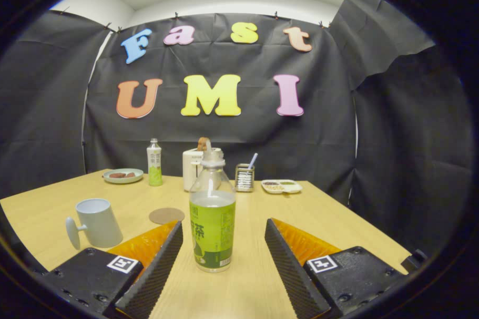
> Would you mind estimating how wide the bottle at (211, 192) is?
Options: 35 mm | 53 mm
53 mm
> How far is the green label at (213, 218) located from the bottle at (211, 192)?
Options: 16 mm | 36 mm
36 mm
